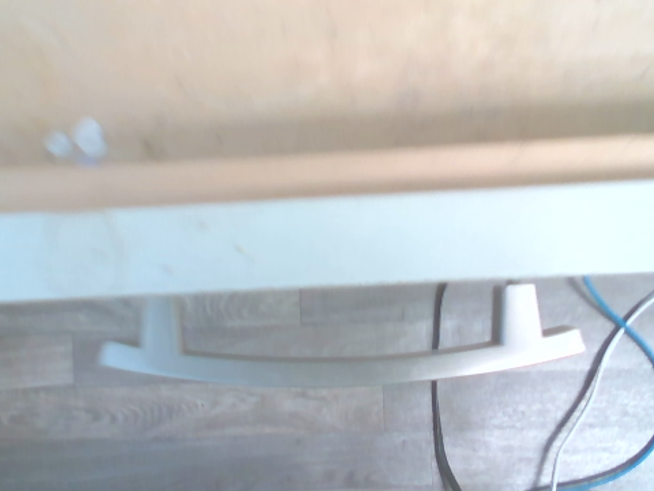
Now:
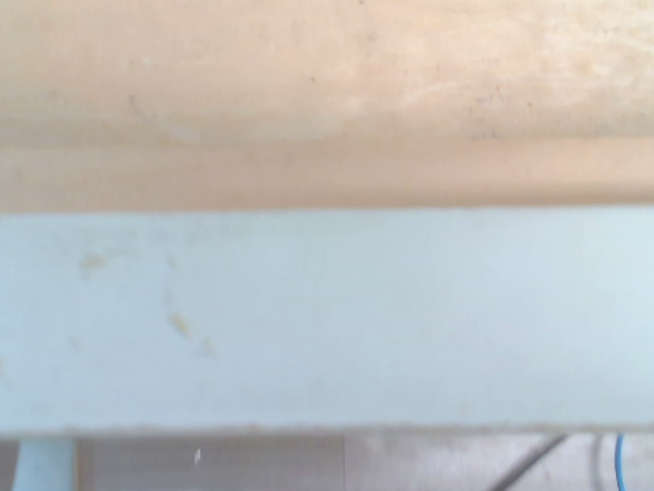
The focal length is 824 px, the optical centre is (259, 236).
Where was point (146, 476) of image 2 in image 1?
hidden
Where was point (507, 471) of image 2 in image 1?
hidden
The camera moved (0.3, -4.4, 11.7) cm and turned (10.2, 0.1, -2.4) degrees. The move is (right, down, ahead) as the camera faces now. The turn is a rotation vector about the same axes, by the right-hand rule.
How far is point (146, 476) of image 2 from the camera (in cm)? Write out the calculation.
In image 1: hidden, so can't triangulate
Estimated depth ≈ 84.3 cm
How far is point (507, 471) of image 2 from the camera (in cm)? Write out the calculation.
In image 1: hidden, so can't triangulate
Estimated depth ≈ 84.9 cm
